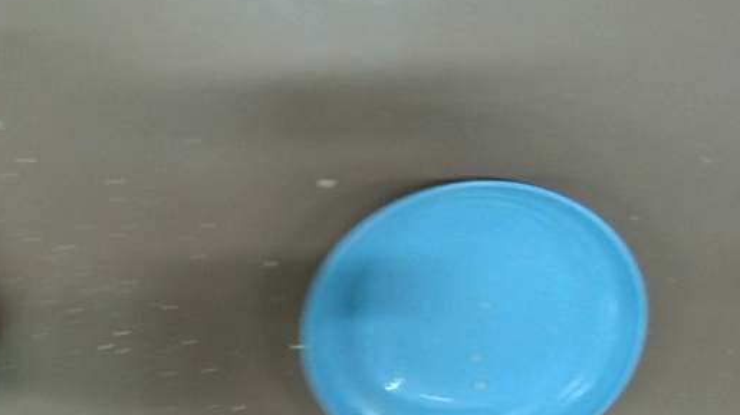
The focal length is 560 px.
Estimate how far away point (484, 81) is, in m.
0.29
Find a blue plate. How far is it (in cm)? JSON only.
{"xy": [474, 316], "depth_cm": 34.6}
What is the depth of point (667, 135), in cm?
29.8
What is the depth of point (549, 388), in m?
0.36
